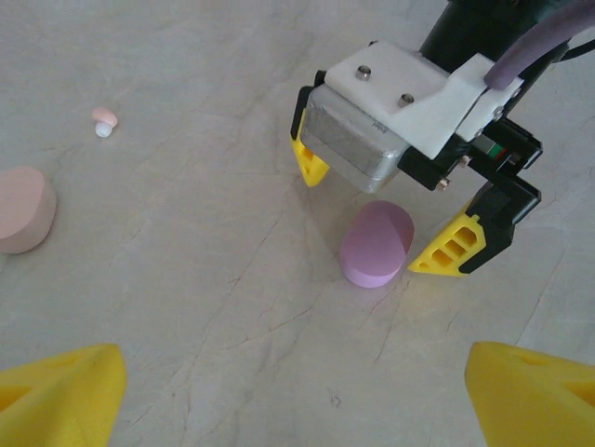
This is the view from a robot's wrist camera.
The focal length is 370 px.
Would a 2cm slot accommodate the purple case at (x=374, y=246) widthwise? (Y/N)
N

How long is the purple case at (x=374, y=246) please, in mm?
about 59mm

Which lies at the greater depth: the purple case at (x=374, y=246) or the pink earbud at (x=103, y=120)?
the pink earbud

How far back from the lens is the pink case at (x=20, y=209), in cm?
about 23.2cm

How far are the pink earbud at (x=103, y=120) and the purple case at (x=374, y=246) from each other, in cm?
about 23.6cm

